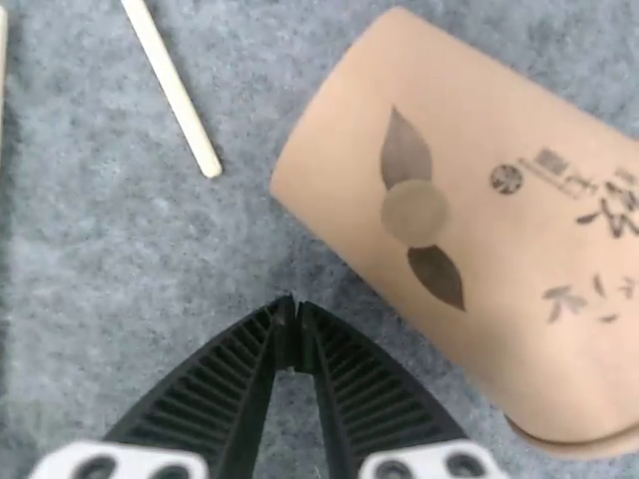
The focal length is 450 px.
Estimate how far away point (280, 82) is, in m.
0.14
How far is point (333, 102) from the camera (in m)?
0.09
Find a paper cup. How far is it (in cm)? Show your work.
Location: (470, 229)
Edge pixels: (416, 328), (610, 127)
Size in pixels = √((610 - 416)² + (328 - 127)²) = 279 px
True size ≈ 5.7 cm
Depth = focal length × true size / size in pixels = 450 × 5.7 / 279 = 9.2 cm
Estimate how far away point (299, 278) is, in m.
0.14
